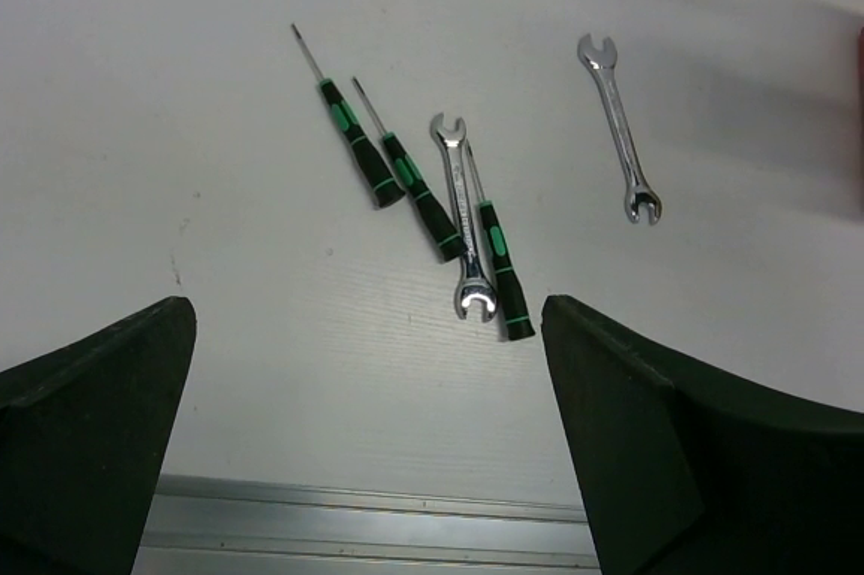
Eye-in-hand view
If the gripper moves left in the camera's view, relative to the silver wrench at 462,221 is it heading away from it or toward it? Away from it
If the photo were rotated 90 degrees clockwise, which would be further left: the silver wrench at 462,221 or the aluminium rail at 356,535? The aluminium rail
